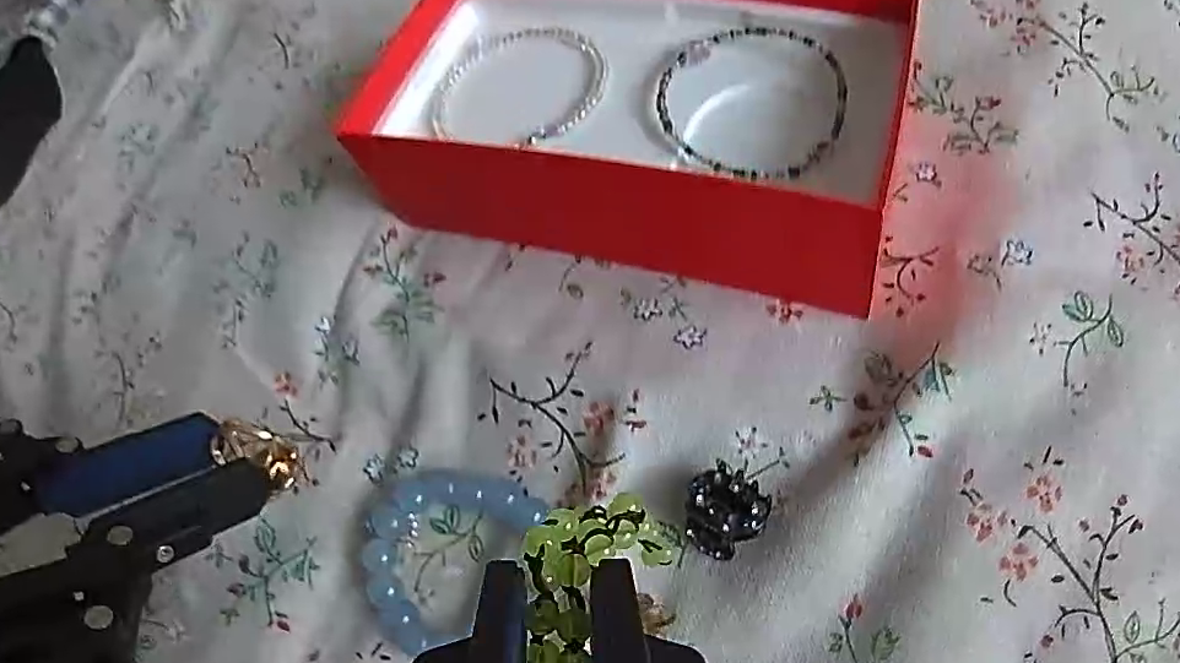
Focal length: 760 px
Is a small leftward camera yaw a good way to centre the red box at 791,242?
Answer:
no
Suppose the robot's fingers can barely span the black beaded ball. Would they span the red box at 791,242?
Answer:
no
